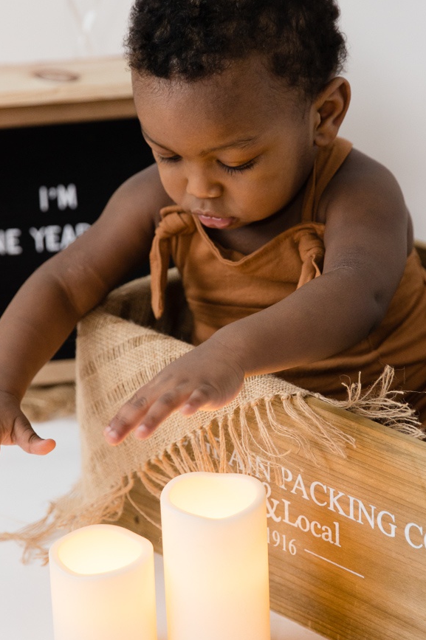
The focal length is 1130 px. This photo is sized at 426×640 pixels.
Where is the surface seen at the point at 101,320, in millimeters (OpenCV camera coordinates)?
(-101, 1, 1021)

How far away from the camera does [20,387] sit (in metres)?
0.96

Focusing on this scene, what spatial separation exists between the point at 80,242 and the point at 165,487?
33 cm

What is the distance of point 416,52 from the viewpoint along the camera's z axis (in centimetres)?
173

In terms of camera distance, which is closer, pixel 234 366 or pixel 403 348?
pixel 234 366

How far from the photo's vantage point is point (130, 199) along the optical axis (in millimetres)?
1091

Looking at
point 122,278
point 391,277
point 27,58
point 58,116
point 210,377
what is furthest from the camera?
point 27,58

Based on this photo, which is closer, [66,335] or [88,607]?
[88,607]

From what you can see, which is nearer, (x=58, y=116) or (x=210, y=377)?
(x=210, y=377)

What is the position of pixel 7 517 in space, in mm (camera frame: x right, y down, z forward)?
(-202, 193, 1112)

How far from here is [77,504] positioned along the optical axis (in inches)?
41.5

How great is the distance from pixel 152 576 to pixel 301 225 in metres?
0.34

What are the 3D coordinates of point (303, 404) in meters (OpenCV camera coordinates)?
(0.07, 0.06, 0.83)

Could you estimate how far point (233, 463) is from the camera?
0.91m

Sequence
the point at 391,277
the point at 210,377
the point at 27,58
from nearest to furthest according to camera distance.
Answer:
1. the point at 210,377
2. the point at 391,277
3. the point at 27,58

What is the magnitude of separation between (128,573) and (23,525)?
319 mm

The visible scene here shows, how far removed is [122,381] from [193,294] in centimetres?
16

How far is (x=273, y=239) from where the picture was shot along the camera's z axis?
1001 mm

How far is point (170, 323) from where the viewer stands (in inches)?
45.3

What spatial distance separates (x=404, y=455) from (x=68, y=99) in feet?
2.31

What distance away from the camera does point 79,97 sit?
1.31 metres

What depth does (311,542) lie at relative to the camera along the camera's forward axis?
2.90 ft

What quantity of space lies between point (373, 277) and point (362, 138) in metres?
0.89
